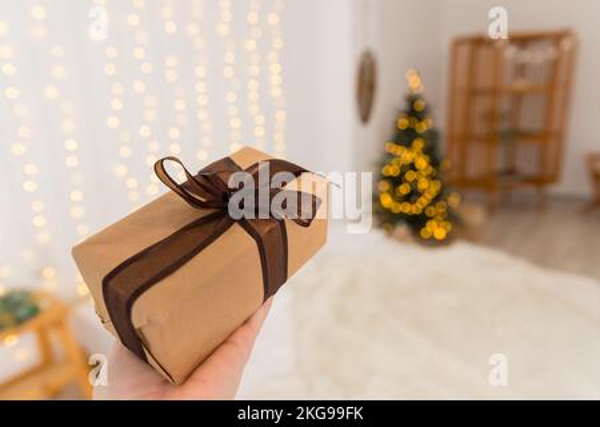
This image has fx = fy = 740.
Can you tell whether the kraft paper wrapped gift is broader than 200 millimetres? Write 1 for yes and 0 for no. 0
Need the kraft paper wrapped gift's length. Roughly is fine. 180 millimetres
What is the distance between the camera and the kraft paper wrapped gift? Roughly is fine. 492 millimetres
